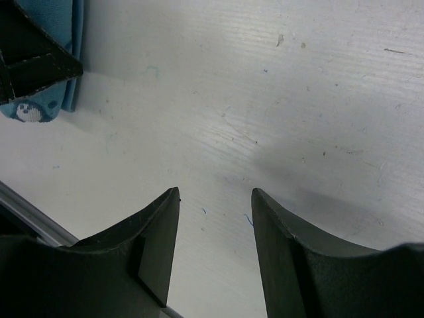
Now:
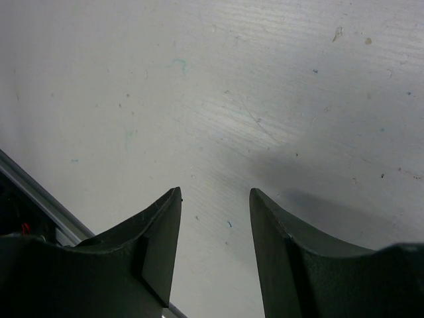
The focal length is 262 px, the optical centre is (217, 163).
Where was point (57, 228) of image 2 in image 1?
[38, 237]
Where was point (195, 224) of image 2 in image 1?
hidden
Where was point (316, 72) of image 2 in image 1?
[266, 71]
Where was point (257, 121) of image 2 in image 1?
[222, 116]
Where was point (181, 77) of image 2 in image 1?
[155, 82]
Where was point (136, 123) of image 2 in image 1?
[116, 126]
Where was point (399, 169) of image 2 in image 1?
[336, 146]
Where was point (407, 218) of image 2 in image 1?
[346, 187]
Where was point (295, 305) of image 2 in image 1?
on the gripper
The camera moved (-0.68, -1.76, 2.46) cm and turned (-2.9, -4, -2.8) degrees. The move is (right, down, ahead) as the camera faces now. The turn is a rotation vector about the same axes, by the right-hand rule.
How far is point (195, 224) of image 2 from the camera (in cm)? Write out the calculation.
In image 1: hidden, so can't triangulate
Depth ≈ 22.0 cm
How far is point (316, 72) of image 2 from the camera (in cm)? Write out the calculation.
In image 1: (266, 71)
Lens distortion: small
With the camera's turn undone = (266, 71) rotated by (2.9, 4, 2.8) degrees = (291, 57)
Shift in x = 291 - 316 = -25 px
Pixels from centre = 291 - 217 = 74 px
Depth = (focal length · move right - pixels from centre · move ahead) / shift = (262 · (-0.68) - 74 · 2.46) / (-25) = (-178.16 - 182.04) / (-25) = -360.2 / (-25) = 14.4 cm
